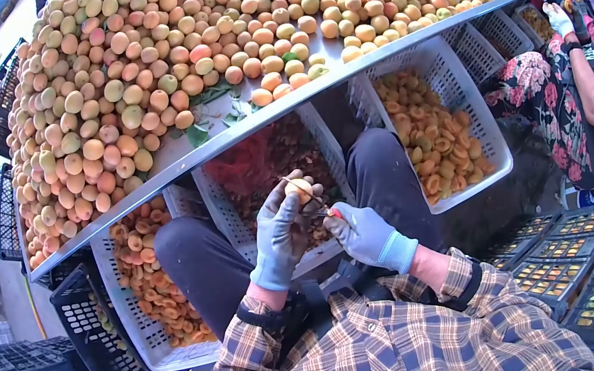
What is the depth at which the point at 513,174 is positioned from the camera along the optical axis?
79.5cm

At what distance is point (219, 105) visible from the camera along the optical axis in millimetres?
519

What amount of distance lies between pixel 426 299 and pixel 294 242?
0.245 m

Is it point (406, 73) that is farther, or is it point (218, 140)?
point (406, 73)

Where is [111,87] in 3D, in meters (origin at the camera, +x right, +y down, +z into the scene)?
(-0.380, -0.185, 0.393)

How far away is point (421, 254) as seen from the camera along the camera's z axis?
318mm

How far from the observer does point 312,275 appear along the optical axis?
0.860 meters

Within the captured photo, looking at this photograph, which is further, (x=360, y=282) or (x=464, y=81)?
(x=464, y=81)

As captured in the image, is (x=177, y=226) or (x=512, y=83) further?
(x=512, y=83)

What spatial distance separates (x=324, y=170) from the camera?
0.824 metres

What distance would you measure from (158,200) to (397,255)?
2.254 feet

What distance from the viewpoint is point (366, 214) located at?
0.340 meters

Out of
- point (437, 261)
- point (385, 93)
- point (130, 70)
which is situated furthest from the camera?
point (385, 93)

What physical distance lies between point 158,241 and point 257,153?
0.433 metres

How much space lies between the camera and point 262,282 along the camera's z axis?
1.136 ft

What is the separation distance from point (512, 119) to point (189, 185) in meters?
1.424

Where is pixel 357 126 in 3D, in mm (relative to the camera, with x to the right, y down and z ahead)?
(216, -210, 886)

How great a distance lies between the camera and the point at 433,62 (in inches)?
29.87

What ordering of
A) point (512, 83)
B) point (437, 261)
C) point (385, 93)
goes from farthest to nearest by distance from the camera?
point (385, 93)
point (512, 83)
point (437, 261)

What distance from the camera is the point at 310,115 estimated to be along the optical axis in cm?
66.9

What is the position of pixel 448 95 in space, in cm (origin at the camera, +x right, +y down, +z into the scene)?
(54.3, -30.6, 75.9)

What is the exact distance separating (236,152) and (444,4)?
30.21 inches

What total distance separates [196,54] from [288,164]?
1.380 ft
